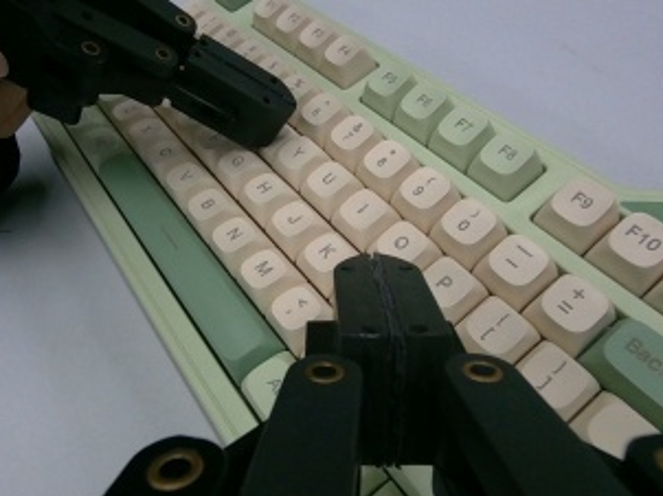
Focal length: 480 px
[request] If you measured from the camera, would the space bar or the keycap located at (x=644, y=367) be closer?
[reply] The keycap.
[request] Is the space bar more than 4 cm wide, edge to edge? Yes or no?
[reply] No.
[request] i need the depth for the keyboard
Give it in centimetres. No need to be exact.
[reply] Approximately 14 cm.
